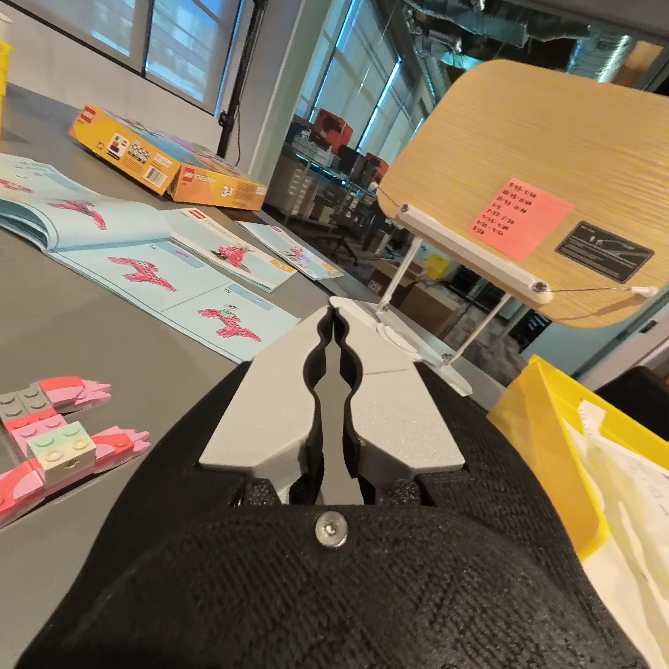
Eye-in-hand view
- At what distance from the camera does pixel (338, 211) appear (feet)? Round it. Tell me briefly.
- Maybe 15 ft.
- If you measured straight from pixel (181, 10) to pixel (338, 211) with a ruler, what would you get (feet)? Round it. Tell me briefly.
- Approximately 9 ft.
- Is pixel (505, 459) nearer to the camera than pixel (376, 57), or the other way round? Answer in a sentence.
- Pixel (505, 459) is the nearer one.
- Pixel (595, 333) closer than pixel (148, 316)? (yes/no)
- No
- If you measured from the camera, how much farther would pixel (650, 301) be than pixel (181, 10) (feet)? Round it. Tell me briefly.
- By about 2 ft.
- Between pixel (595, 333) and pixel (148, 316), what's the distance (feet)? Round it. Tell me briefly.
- Straight line: 15 ft.
